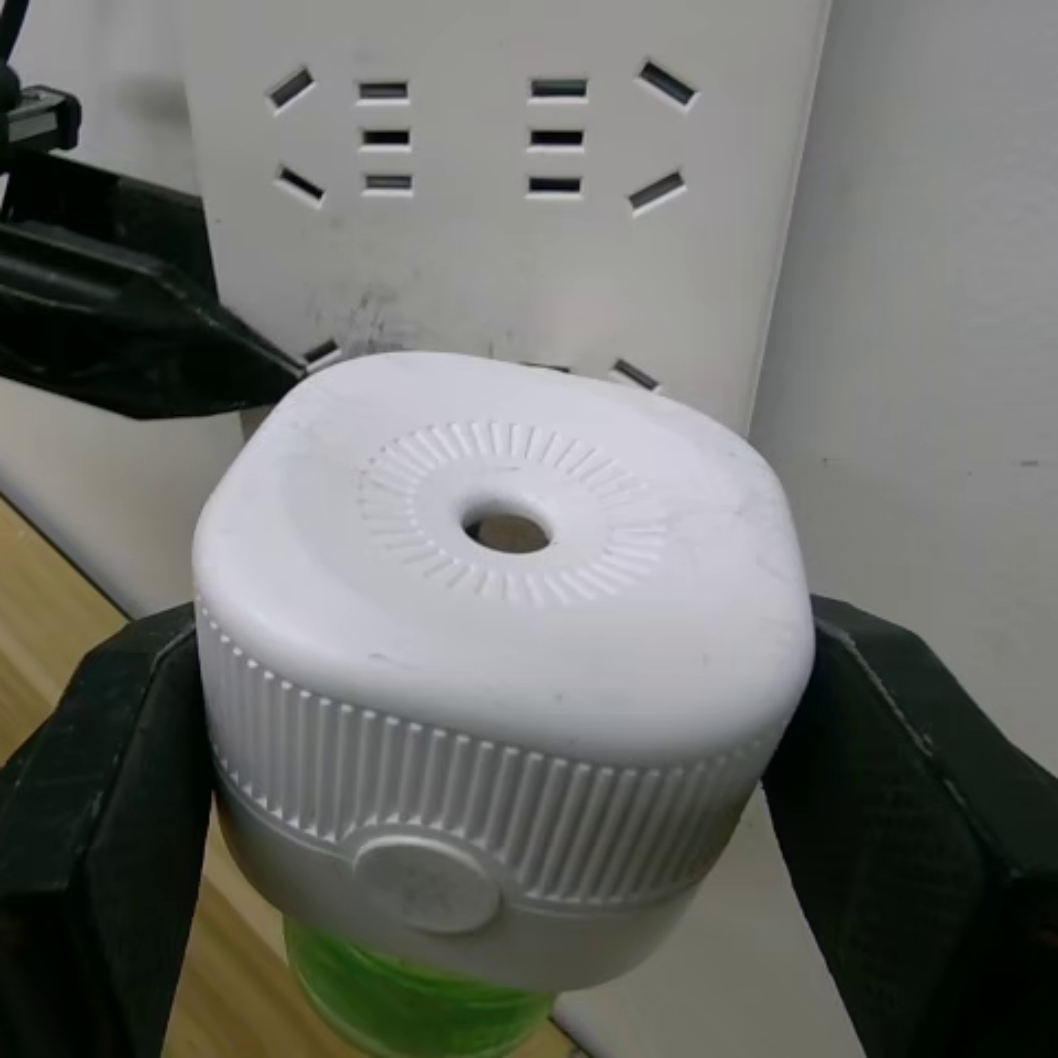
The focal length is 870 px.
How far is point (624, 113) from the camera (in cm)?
11.4
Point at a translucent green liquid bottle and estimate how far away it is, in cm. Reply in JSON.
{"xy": [395, 1008], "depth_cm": 9.8}
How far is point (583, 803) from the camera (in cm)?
6.7
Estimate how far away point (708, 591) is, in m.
0.076
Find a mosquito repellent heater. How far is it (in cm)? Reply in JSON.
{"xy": [508, 640], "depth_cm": 6.9}
